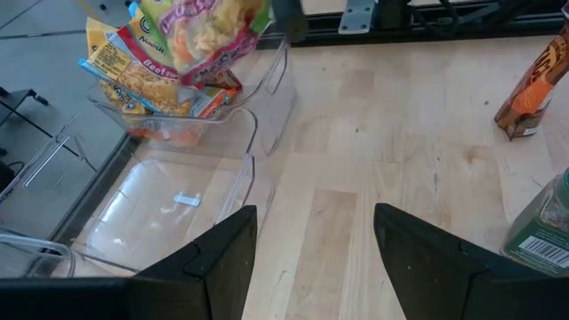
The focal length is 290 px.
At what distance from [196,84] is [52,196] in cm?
22.1

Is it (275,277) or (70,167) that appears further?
(70,167)

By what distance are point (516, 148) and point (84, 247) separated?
1.711 feet

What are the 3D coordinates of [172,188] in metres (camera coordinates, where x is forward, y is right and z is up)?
(0.385, -0.153, -0.035)

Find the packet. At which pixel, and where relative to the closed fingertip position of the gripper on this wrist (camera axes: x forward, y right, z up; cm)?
(209, 26), offset (19.3, -9.2, 16.3)

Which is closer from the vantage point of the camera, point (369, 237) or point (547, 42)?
point (369, 237)

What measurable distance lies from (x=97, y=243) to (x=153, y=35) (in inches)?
10.69

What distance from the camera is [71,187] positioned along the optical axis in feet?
1.206

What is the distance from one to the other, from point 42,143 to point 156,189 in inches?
89.56

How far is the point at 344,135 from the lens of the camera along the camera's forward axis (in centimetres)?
37.3

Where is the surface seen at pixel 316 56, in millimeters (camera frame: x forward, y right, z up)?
(485, 49, 179)

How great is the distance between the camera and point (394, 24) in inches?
17.48

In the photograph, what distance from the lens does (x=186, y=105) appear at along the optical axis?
0.367 metres

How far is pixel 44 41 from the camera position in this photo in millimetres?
3160

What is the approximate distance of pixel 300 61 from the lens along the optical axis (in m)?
0.486

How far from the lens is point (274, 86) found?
34.4cm

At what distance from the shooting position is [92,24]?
1.098 feet
